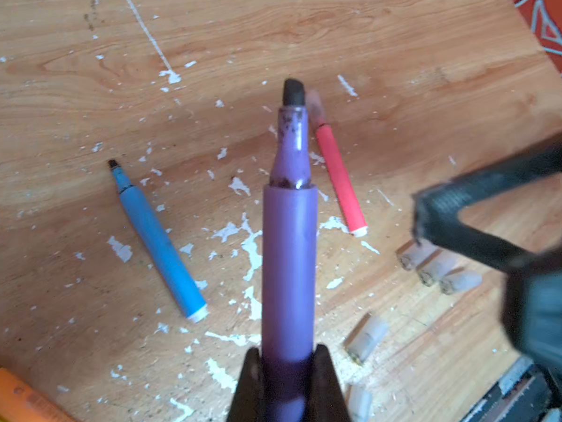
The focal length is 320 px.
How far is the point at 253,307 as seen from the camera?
0.801 ft

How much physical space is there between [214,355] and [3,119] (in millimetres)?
214

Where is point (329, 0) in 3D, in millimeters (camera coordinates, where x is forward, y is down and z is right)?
(347, -227, 56)

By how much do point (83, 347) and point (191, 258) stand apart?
81 mm

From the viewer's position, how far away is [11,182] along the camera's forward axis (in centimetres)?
21.3

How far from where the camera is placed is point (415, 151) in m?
0.332

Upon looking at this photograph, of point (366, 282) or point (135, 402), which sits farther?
point (366, 282)

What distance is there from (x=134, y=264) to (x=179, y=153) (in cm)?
8.6

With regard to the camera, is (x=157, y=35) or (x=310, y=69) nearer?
(x=157, y=35)

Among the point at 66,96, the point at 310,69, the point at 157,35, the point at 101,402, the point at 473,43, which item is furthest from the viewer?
the point at 473,43

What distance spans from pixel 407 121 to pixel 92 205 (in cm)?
30.7

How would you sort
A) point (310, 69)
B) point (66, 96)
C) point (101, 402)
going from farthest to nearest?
point (310, 69)
point (66, 96)
point (101, 402)

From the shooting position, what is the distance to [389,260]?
0.289 meters

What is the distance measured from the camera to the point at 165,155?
24.9 cm

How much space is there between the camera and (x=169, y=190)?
0.802 ft

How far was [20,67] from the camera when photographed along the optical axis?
230 millimetres

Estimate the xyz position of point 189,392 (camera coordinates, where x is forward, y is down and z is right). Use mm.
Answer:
(219, 110, -60)

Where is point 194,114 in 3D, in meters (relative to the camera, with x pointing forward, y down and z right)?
(0.264, -0.078, -0.073)

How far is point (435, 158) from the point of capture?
338mm

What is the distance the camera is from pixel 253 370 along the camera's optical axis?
0.271 feet

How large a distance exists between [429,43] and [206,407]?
0.428 meters

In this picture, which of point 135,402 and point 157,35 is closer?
point 135,402

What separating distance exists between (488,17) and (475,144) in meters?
0.220
